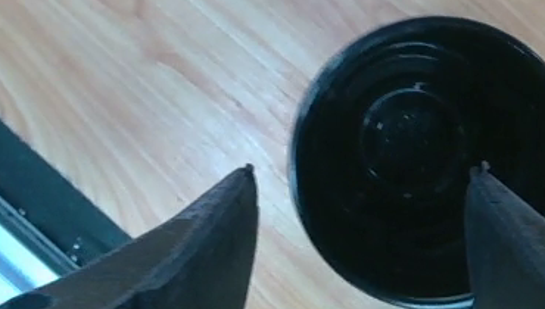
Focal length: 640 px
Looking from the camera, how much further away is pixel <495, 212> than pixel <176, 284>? 2.6cm.
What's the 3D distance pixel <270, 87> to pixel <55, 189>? 12.6cm.
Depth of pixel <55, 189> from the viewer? 35.0cm.
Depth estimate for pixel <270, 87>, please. 31.4cm.
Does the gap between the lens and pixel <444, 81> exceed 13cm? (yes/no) Yes.
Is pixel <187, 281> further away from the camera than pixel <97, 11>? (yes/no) No.
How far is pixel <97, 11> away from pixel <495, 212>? 25.6cm.
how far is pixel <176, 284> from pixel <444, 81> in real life 19.8cm.
